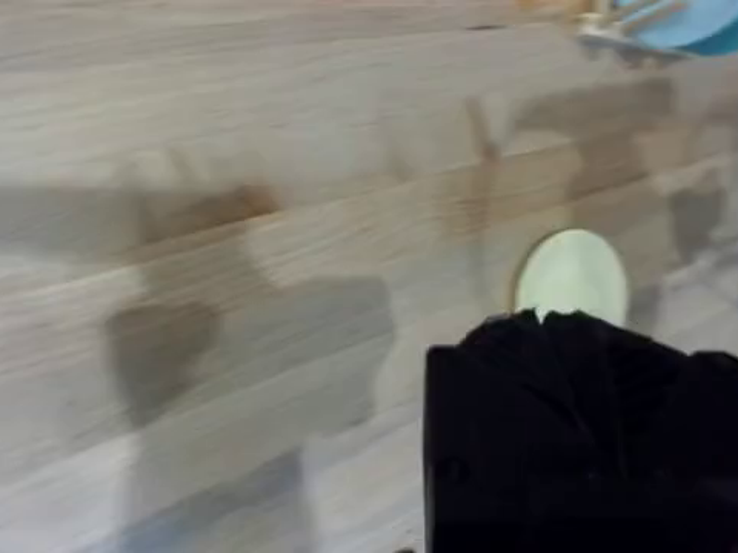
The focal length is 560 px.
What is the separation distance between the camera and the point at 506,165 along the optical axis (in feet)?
1.322

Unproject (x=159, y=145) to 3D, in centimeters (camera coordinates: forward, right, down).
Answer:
(30.6, -11.0, -6.9)

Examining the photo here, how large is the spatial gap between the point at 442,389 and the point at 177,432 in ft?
0.693

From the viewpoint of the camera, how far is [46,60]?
0.285m

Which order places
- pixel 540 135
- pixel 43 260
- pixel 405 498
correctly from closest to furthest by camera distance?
pixel 43 260
pixel 405 498
pixel 540 135

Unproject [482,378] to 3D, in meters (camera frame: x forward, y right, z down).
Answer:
(0.151, 0.031, 0.028)

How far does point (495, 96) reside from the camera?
39.7 centimetres

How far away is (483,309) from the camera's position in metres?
0.398

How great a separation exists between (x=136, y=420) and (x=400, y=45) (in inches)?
10.76

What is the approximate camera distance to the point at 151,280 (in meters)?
0.305

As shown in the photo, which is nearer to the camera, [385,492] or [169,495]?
[169,495]

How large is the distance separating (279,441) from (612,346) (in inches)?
8.91

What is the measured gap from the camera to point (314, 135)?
0.341 metres

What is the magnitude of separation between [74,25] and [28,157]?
0.070m

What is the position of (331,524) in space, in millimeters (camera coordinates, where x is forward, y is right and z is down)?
(351, -23, 155)

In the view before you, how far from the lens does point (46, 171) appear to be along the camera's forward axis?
28.5 centimetres

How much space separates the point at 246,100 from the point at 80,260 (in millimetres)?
123

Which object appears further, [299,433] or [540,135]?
[540,135]

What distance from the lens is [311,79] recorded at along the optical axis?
34.0 centimetres

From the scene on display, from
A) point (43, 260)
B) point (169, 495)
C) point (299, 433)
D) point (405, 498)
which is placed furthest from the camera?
point (405, 498)

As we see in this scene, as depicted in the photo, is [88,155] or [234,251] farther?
[234,251]

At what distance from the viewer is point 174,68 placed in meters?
0.308
